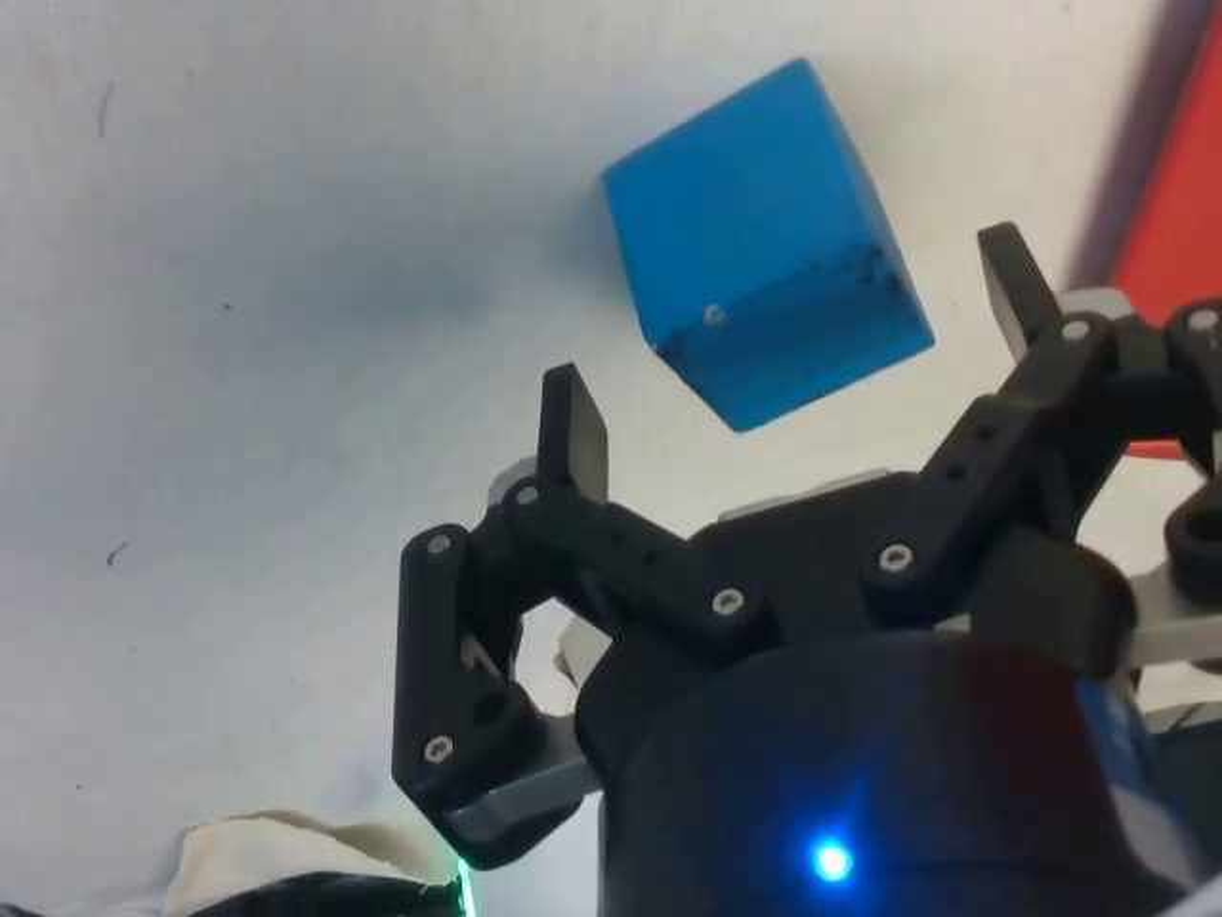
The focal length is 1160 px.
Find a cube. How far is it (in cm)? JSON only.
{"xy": [768, 245], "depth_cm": 22.8}
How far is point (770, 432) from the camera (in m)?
0.37
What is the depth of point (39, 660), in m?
0.41
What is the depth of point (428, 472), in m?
0.35
